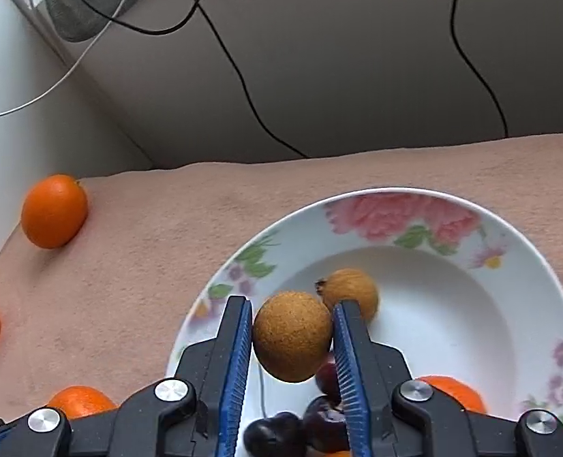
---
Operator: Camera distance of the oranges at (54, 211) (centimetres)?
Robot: I'd estimate 35.3 cm.
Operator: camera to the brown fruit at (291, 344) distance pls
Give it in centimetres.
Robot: I'd estimate 11.2 cm.
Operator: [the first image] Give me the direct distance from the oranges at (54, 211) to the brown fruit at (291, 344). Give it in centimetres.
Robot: Looks like 32.6 cm.
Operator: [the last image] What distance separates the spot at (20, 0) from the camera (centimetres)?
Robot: Depth: 41.5 cm.
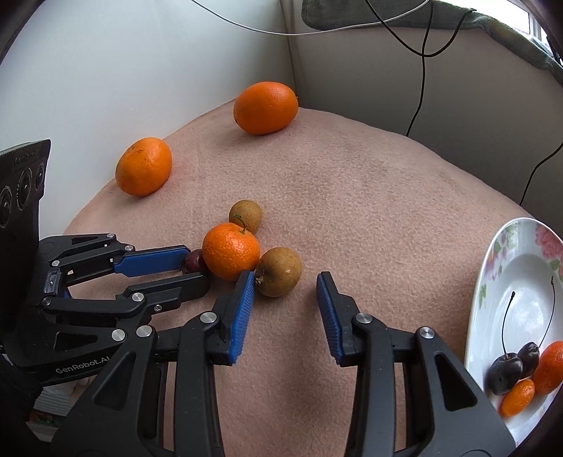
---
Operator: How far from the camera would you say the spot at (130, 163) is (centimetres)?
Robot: Around 18.0 cm.
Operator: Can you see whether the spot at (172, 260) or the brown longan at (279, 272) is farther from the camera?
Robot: Probably the spot at (172, 260).
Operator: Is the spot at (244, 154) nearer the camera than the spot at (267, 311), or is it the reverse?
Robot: The spot at (267, 311), by the look of it.
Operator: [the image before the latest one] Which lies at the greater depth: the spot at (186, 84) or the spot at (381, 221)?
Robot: That's the spot at (186, 84).
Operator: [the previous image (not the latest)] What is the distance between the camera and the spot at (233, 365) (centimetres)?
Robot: About 9.3 cm.
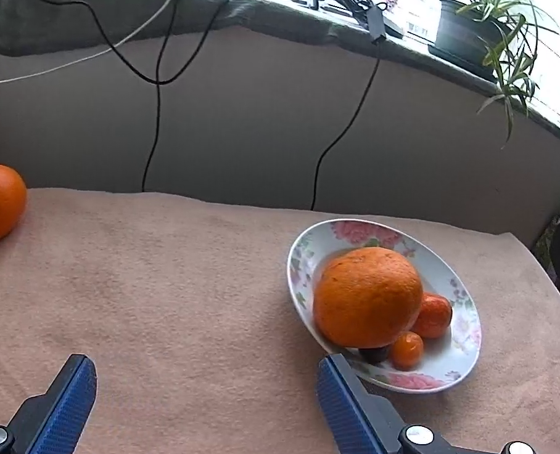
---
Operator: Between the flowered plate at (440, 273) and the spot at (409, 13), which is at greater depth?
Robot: The spot at (409, 13) is the farther one.
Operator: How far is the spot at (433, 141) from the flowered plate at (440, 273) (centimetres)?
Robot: They're about 30.4 cm apart.
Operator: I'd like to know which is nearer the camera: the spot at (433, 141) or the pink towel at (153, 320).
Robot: It looks like the pink towel at (153, 320) is nearer.
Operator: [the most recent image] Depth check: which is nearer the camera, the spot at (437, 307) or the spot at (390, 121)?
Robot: Looks like the spot at (437, 307).
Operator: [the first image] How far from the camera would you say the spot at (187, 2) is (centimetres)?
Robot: The depth is 35.4 cm.
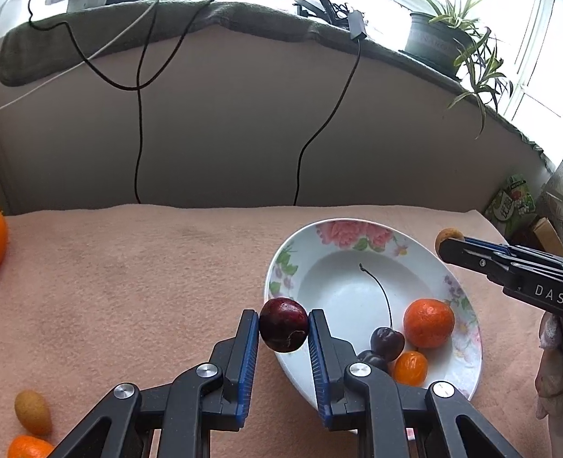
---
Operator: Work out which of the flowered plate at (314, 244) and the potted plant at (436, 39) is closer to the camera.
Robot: That would be the flowered plate.
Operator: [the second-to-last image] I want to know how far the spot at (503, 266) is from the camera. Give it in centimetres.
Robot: Its depth is about 44.4 cm.
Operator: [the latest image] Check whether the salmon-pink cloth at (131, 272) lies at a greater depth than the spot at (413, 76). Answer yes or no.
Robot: no
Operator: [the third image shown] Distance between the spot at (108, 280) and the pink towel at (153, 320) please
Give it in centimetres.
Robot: The distance is about 4.9 cm.
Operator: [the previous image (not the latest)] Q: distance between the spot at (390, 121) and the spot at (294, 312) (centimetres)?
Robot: 35.5 cm
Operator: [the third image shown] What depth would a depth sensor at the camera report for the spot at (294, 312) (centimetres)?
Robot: 28.5 cm, roughly.
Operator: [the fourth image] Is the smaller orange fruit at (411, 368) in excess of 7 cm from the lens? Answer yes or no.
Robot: yes
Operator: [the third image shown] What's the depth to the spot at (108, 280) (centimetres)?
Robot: 25.5 cm or so.
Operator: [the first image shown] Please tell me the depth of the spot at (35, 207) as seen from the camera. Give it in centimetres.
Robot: It's 35.0 cm away.
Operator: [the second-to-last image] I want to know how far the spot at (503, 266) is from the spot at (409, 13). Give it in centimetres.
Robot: About 104.8 cm apart.
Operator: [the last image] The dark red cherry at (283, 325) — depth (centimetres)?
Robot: Depth: 10.9 cm.
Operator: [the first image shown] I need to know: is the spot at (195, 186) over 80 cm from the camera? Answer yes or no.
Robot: no
